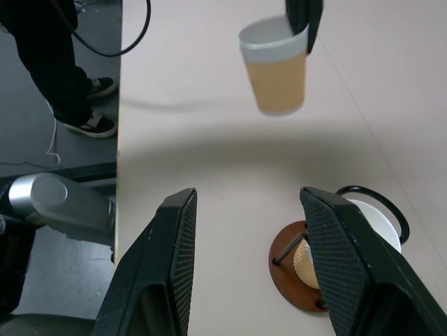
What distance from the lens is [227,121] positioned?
1.464 ft

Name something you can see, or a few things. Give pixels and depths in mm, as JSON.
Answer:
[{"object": "held cup", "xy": [276, 68], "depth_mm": 262}, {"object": "holder", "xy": [282, 275], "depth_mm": 329}]

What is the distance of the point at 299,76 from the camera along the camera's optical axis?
0.279m

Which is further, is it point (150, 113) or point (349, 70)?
point (349, 70)

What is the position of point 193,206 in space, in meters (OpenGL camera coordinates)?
(-0.009, -0.013, -0.092)

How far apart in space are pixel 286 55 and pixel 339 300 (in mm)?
229

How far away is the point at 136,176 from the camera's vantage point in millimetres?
388

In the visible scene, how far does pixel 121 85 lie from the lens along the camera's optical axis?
18.59 inches

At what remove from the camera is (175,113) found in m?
0.449

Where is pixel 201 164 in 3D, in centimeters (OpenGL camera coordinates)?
(-2.4, 0.3, -40.4)

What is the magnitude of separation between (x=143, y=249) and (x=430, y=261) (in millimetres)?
427

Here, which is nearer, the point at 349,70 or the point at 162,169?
the point at 162,169

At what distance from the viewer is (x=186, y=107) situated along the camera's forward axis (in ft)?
1.494

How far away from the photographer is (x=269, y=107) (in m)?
0.303

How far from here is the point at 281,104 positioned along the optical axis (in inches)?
11.67

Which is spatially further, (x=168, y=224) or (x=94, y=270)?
(x=94, y=270)

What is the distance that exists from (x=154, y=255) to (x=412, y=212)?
0.442 m

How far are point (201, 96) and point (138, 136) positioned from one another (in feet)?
0.420
